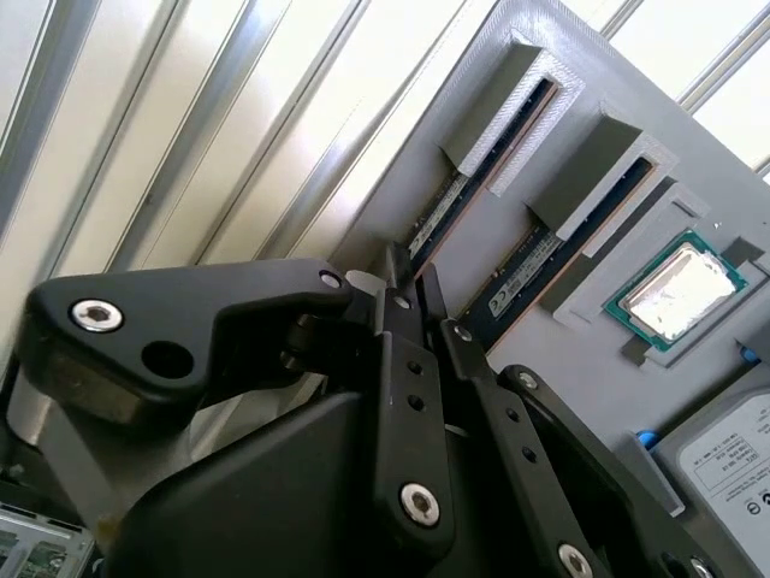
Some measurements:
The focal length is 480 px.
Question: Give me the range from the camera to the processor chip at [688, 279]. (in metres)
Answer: Approx. 0.162 metres.

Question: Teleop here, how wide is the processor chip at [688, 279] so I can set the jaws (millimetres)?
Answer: Approx. 37 millimetres.

